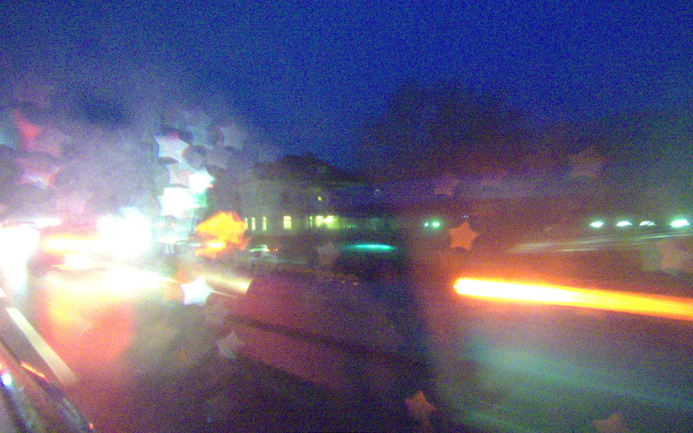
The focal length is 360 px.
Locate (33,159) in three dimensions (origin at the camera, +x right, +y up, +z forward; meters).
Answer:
(-2.82, 0.50, 3.30)

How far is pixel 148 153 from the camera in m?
30.7

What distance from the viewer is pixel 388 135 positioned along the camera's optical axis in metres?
2.47

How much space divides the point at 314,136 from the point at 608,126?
1.65 metres

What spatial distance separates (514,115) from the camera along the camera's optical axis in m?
2.02

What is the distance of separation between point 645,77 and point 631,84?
0.25 ft

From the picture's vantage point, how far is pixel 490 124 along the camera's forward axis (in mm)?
1978

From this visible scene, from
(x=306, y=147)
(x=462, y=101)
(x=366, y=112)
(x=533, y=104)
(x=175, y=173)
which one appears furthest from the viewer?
(x=175, y=173)

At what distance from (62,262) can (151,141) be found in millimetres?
25349

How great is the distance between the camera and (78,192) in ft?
28.6

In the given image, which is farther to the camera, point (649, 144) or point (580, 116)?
point (580, 116)

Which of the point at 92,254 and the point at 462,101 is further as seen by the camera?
the point at 92,254

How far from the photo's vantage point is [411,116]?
233 cm

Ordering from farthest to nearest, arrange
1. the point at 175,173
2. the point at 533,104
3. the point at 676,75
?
the point at 175,173
the point at 533,104
the point at 676,75

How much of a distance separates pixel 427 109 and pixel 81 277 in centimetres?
983

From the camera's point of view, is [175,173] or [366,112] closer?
[366,112]

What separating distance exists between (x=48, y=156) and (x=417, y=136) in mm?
3507

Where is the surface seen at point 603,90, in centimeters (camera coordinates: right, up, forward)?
(121, 56, 166)

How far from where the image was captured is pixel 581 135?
1775mm

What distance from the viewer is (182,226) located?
240 feet

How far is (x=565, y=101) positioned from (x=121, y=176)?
10.1m

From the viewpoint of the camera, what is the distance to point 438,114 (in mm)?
2090

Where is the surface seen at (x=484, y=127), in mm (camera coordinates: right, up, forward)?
(827, 490, 2074)
